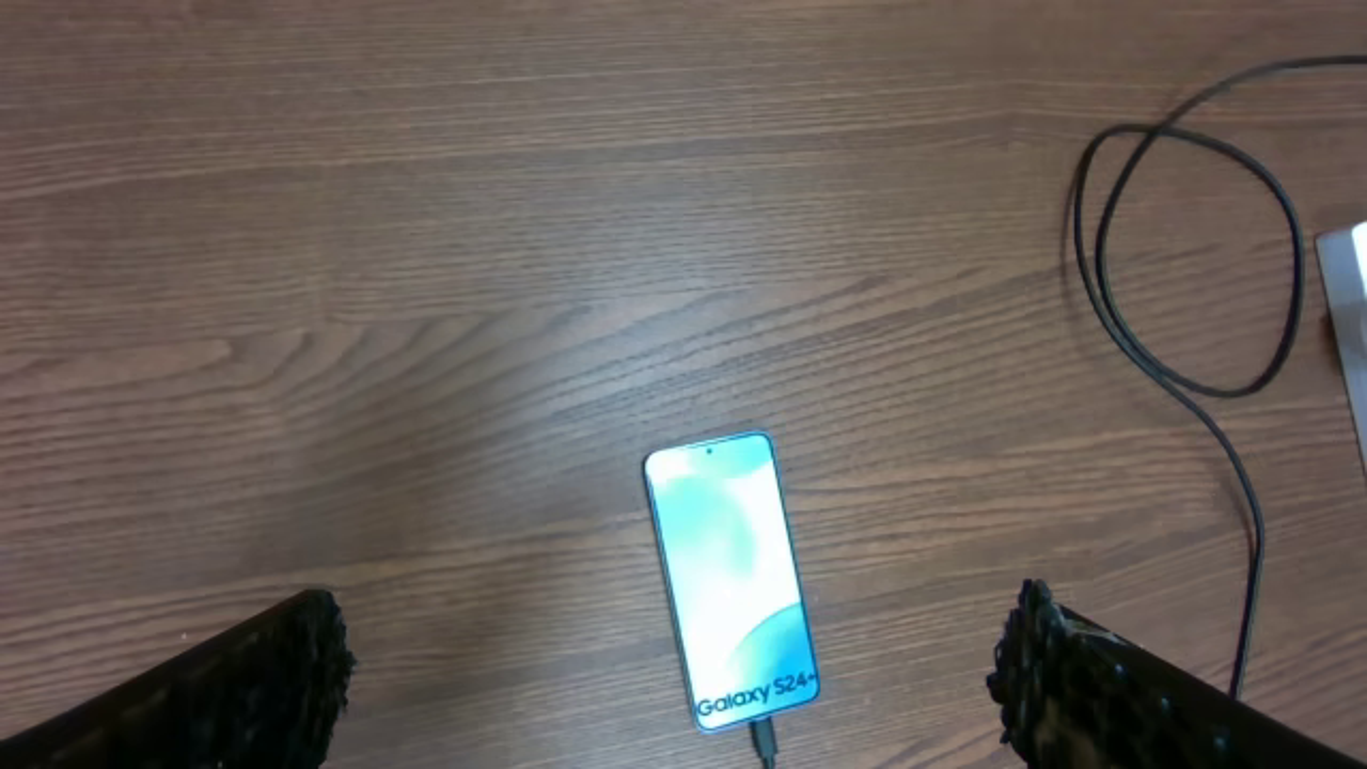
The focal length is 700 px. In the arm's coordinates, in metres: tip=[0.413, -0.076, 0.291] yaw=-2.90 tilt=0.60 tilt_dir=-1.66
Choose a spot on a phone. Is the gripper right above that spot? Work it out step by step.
Phone: at (733, 584)
Spot straight below the gripper: (565, 501)
Error right in the image: about 0.094 m
Error up in the image: about -0.046 m
Image right, in the arm's axes = (cos(yaw), sin(yaw)) = (cos(-2.90), sin(-2.90)) = (-0.971, -0.239)
Image up, in the arm's axes = (-sin(yaw), cos(yaw)) = (0.239, -0.971)
Move = error right * image right + error up * image up = 0.094 * (-0.971, -0.239) + (-0.046) * (0.239, -0.971) = (-0.102, 0.022) m
Goal = tip + move = (0.413, -0.076) + (-0.102, 0.022) = (0.311, -0.054) m
Distance to move = sqrt((-0.102)^2 + 0.022^2) = 0.104 m
Lined up (within 0.02 m)? 0.104 >= 0.02, so no
